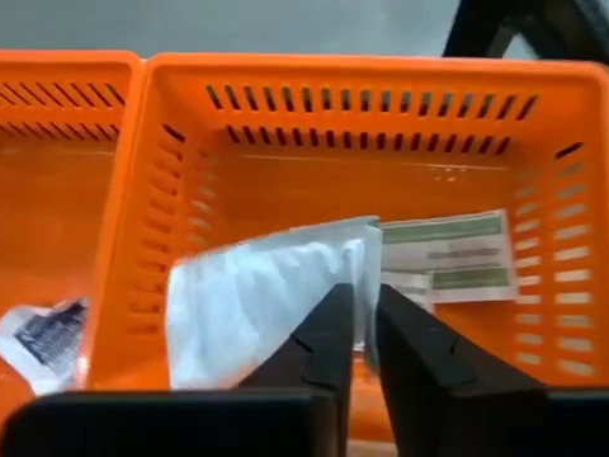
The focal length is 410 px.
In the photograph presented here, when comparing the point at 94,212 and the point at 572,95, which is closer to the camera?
the point at 572,95

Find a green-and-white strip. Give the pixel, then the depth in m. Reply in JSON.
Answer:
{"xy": [447, 259], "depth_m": 0.157}

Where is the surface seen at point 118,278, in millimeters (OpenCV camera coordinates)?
(-58, 16, 131)

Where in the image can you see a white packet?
(270, 311)

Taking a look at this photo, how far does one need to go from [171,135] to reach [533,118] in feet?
0.43

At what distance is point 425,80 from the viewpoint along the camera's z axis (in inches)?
5.20

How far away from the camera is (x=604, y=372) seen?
0.363 feet

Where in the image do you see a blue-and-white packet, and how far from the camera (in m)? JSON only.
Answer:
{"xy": [42, 335], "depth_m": 0.182}

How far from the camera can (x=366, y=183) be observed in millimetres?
177

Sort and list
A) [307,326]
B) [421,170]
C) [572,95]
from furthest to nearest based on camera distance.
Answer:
[421,170], [572,95], [307,326]

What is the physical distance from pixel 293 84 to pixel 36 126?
0.12m

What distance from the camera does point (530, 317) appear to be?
0.15m

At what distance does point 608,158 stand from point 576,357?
0.203 ft

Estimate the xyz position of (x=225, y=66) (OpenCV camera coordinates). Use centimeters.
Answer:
(-2.6, -5.4, 13.8)

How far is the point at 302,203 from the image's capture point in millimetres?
180

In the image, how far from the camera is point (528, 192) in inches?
6.09

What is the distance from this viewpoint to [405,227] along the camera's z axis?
167 millimetres

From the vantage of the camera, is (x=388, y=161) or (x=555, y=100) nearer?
(x=555, y=100)

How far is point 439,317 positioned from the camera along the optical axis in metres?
0.17

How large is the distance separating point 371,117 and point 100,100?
0.10 m
